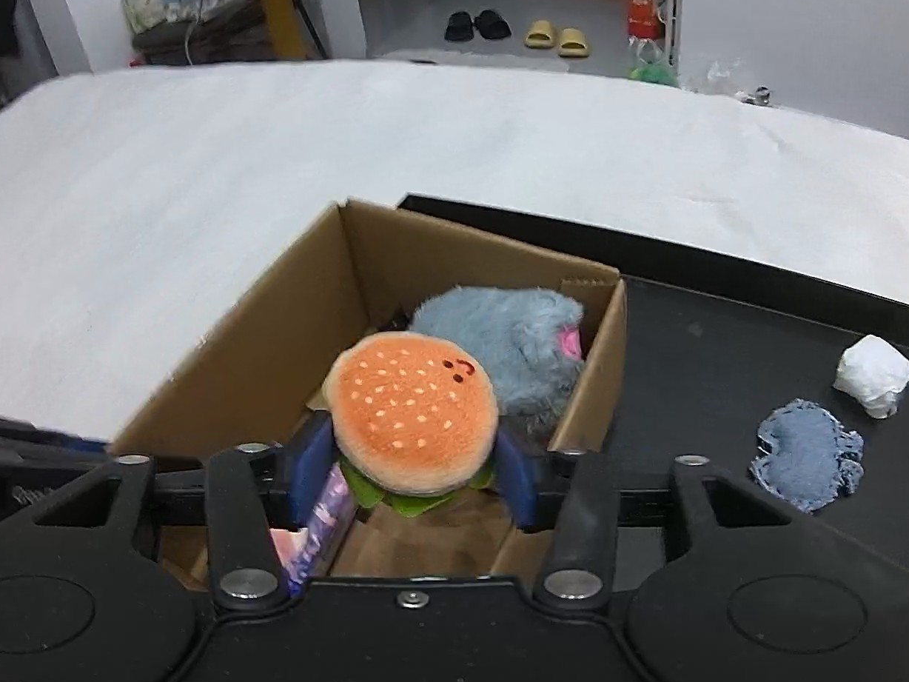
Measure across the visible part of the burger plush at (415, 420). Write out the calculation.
Physical size ≈ 3.8 cm
Opposite edges: (336, 439), (496, 401)
Size in the image = sqrt((496 - 336)^2 + (439 - 401)^2) = 164 px
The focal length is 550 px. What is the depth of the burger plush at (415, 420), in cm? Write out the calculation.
Depth = focal length * physical size / size in the image = 550 * 3.8 / 164 = 12.7 cm
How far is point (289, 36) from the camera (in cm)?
109.3
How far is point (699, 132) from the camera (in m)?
0.44
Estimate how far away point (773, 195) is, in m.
0.36
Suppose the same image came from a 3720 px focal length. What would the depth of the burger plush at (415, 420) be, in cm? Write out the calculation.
Depth = focal length * physical size / size in the image = 3720 * 3.8 / 164 = 86.2 cm
